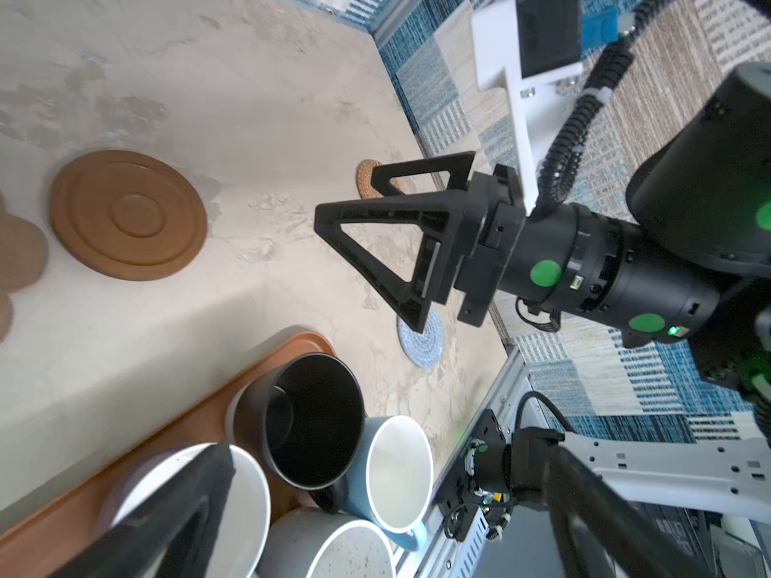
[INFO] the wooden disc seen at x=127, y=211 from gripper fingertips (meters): 0.309
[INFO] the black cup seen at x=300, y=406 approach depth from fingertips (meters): 0.172
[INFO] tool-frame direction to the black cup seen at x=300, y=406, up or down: down
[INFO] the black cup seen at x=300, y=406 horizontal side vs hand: left
